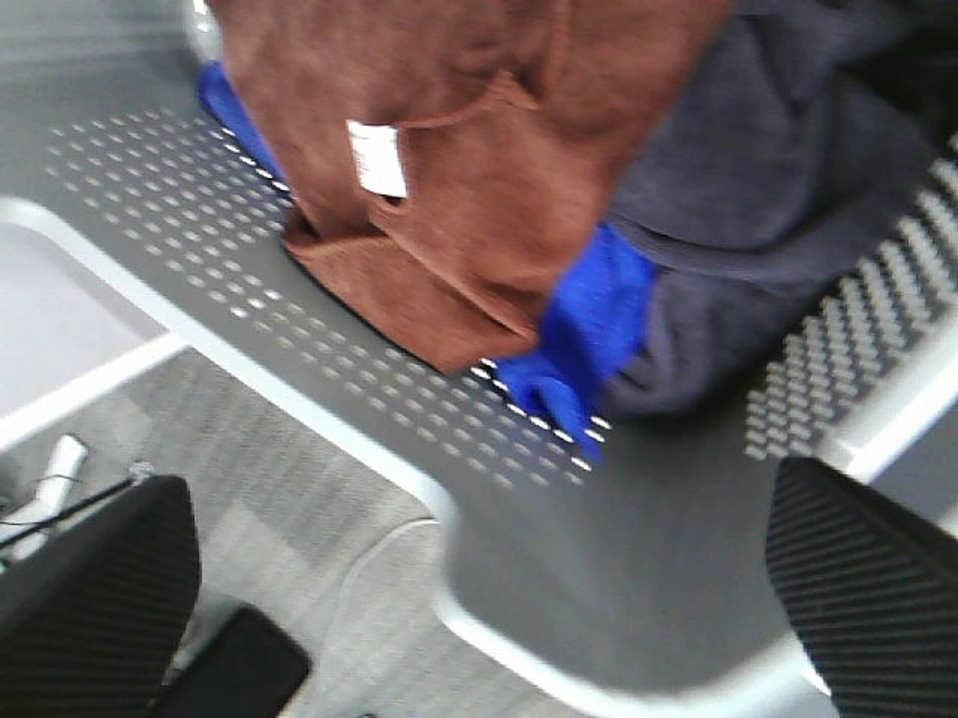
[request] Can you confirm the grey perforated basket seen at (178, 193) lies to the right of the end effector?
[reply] no
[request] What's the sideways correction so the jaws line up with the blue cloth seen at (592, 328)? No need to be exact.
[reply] 0.05 metres to the right
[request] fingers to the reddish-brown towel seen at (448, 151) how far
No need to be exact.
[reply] 0.19 metres
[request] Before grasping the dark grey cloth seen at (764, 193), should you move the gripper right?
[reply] yes
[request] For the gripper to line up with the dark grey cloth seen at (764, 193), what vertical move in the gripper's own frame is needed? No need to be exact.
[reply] 0.03 metres up
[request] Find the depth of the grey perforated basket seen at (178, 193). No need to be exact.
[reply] 0.32 metres
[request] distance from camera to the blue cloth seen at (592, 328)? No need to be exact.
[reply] 0.30 metres
